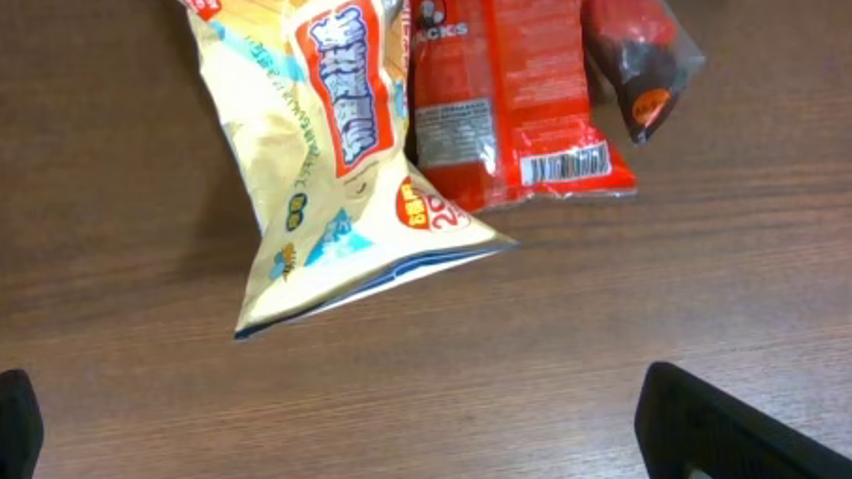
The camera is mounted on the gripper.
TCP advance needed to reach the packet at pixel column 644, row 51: 25.7cm
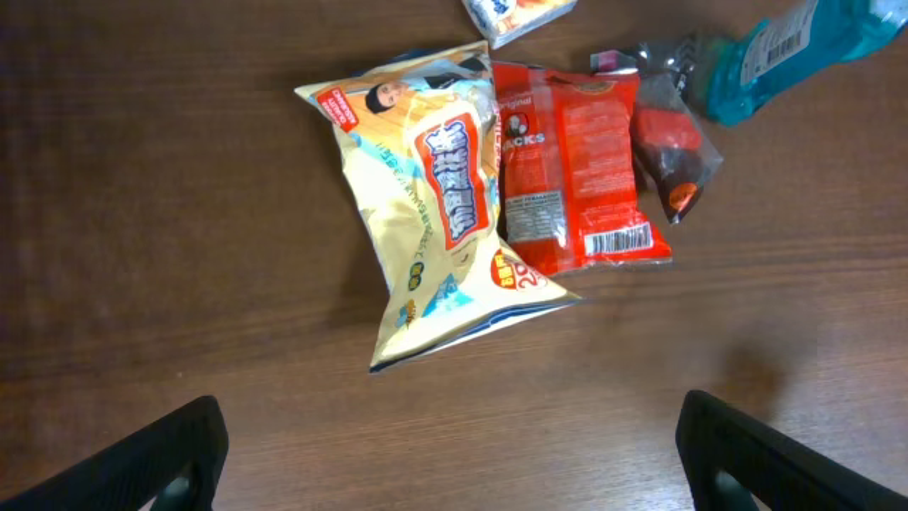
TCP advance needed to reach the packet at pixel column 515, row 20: 29.9cm
